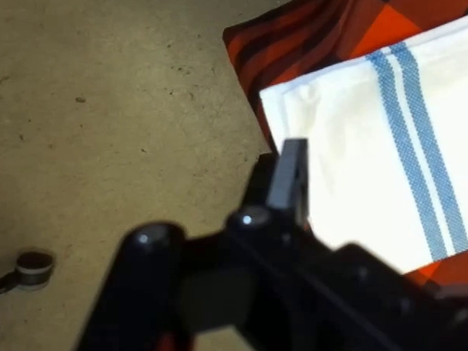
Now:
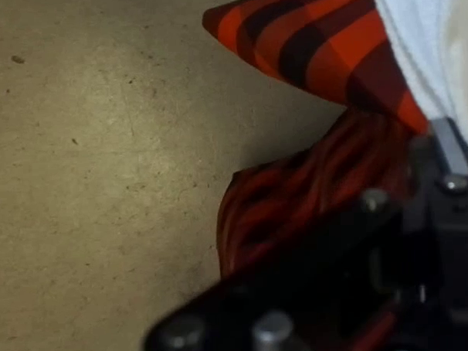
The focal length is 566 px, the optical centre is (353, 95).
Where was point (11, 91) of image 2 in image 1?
[84, 125]
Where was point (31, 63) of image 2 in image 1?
[91, 100]
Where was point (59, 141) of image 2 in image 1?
[132, 153]
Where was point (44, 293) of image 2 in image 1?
hidden
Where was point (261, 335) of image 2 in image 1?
on the gripper
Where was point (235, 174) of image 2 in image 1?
hidden
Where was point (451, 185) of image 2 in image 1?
on the gripper
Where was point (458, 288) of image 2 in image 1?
on the gripper
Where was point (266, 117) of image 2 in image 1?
hidden
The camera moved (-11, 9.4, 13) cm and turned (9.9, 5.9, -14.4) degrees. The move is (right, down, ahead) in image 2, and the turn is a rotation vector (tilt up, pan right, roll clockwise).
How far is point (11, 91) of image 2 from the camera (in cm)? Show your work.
Match in image 1: (84, 125)
Lens distortion: small
Corrected for the turn = (84, 125) rotated by (-9.9, -5.9, 14.4) degrees = (-7, 147)
Shift in y = 147 - 91 = 56 px
Pixels from centre = 147 - 95 = 52 px
Depth = (focal length * move down - pixels from centre * move ahead) / shift = (566 * 9.4 - 52 * 13) / 56 = (5320.4 - 676) / 56 = 4644.4 / 56 = 82.9 cm
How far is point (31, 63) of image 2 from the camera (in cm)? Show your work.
Match in image 1: (91, 100)
Lens distortion: small
Corrected for the turn = (91, 100) rotated by (-9.9, -5.9, 14.4) degrees = (10, 123)
Shift in y = 123 - 63 = 60 px
Pixels from centre = 123 - 95 = 28 px
Depth = (focal length * move down - pixels from centre * move ahead) / shift = (566 * 9.4 - 28 * 13) / 60 = (5320.4 - 364) / 60 = 4956.4 / 60 = 82.6 cm
